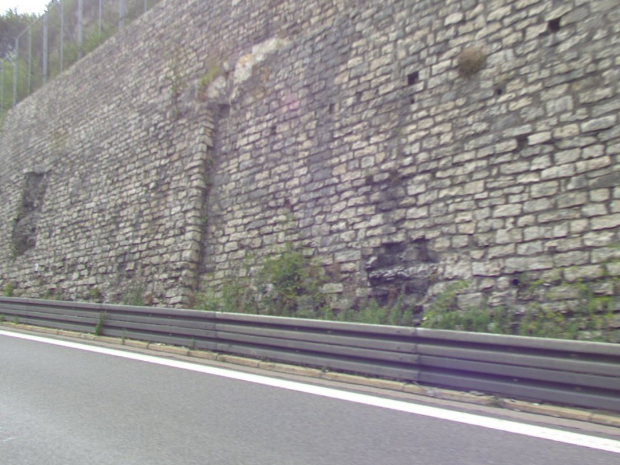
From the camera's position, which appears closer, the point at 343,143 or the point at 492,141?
the point at 492,141

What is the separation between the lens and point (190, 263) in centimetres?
1158

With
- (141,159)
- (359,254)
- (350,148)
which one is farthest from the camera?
(141,159)

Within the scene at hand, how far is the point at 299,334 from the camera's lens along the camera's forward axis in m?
8.08

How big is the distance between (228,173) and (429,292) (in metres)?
5.55

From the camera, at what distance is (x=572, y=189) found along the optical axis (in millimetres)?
6883

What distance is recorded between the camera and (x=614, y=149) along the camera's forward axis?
6.62 meters

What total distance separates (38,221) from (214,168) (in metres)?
7.91

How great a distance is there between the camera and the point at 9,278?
17662 mm

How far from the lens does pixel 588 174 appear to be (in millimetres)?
6765

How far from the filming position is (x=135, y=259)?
12.9 meters

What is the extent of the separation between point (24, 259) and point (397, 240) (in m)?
13.2

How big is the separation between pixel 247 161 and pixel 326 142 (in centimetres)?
211

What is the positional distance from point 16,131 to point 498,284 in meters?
21.4

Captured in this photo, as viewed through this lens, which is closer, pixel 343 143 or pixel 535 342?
pixel 535 342

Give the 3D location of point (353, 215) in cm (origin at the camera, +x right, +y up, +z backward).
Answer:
(71, 27, -924)

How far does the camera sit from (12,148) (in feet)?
75.1

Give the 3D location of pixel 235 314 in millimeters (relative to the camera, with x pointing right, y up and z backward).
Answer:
(-1188, -1276, -9144)

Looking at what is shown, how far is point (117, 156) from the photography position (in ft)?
48.7

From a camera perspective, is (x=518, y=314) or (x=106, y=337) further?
(x=106, y=337)

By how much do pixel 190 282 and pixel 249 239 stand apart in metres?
1.60

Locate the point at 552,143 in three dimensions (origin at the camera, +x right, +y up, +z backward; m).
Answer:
(3.12, 1.11, -7.23)

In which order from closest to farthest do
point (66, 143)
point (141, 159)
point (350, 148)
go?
point (350, 148) → point (141, 159) → point (66, 143)
